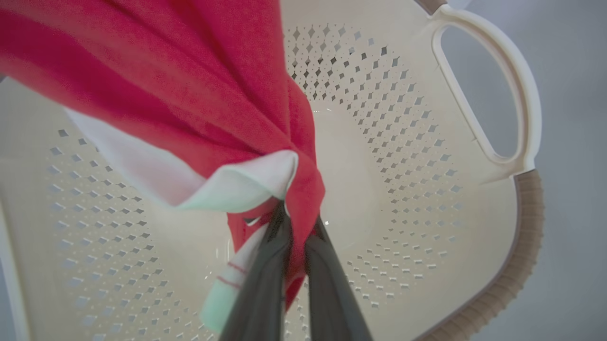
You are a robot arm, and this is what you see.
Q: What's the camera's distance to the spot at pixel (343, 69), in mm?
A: 191 millimetres.
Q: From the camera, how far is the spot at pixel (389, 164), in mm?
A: 187 millimetres.
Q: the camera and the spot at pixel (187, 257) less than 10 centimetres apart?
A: No.
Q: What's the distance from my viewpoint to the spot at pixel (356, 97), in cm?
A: 20 centimetres.
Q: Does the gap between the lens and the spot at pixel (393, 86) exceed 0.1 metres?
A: Yes.
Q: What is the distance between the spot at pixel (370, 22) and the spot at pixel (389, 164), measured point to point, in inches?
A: 4 inches.
